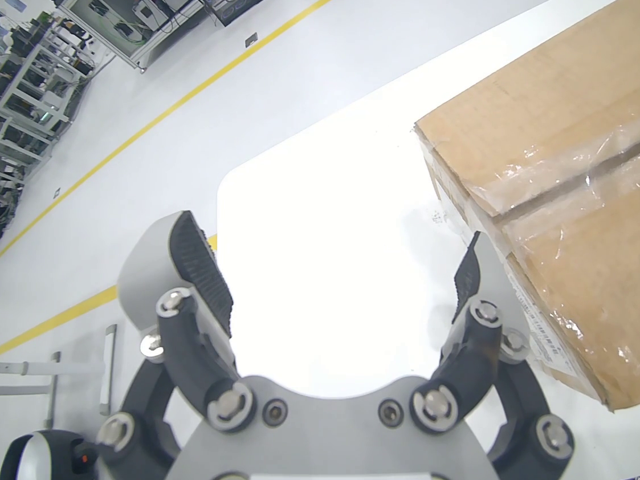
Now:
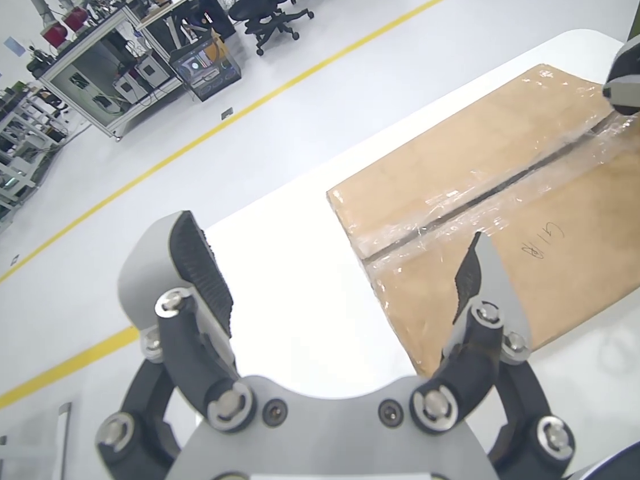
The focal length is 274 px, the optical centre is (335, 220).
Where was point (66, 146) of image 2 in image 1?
[94, 78]
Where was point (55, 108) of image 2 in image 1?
[80, 38]
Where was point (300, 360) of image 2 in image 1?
[323, 322]
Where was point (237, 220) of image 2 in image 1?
[259, 164]
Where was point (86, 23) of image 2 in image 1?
out of view
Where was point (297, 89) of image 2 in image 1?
[329, 9]
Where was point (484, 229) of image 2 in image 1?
[591, 208]
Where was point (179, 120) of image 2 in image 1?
[202, 49]
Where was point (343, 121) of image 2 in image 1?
[380, 49]
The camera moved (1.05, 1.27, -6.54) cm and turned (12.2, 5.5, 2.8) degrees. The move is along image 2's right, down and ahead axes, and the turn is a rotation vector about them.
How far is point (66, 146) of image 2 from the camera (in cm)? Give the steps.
Same point in image 1: (94, 78)
Lens distortion: too large to triangulate
Estimated depth ~ 376.9 cm
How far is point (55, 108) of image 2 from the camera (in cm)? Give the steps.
Same point in image 1: (80, 38)
Lens distortion: too large to triangulate
Estimated depth ~ 425.1 cm
